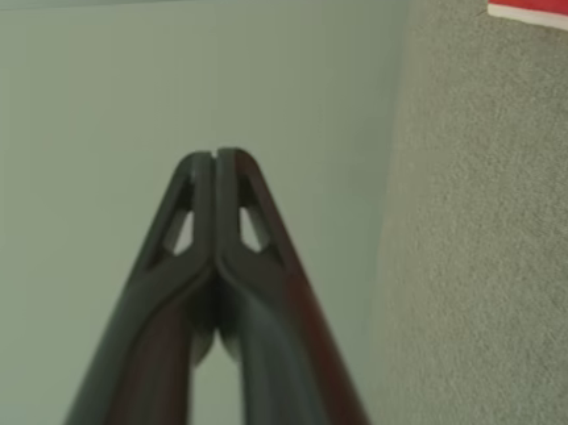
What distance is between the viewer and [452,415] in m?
0.351

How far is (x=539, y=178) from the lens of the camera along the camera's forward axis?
0.244m

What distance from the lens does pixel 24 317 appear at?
0.809 m

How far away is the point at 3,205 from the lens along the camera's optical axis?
707 mm

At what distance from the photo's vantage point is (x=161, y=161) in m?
0.717

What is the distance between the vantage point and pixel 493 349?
11.63 inches

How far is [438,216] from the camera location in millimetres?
342

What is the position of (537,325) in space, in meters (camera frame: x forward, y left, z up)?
(0.258, -0.091, -0.040)

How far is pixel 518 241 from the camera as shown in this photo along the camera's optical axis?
0.863 ft

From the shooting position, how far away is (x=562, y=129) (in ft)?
0.742
